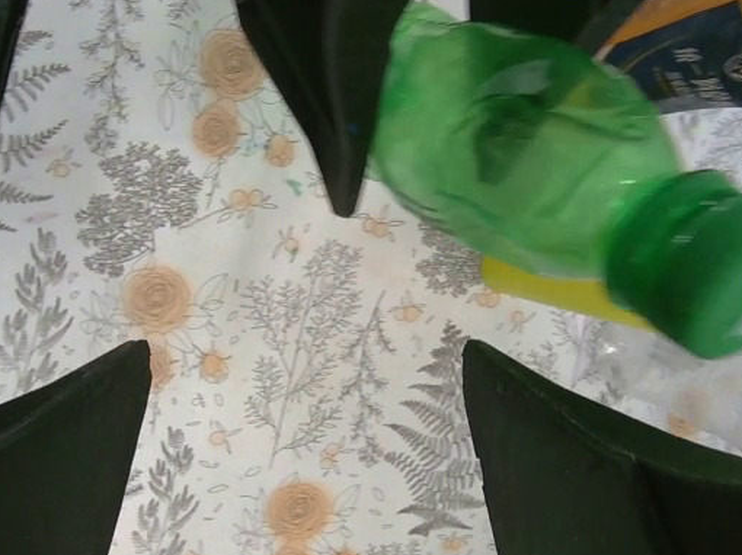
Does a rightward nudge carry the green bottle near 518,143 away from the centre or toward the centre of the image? away from the centre
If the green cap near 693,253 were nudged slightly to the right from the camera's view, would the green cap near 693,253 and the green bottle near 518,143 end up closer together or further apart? further apart
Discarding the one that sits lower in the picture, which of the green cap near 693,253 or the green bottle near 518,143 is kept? the green bottle
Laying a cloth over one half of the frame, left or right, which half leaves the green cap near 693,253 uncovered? left
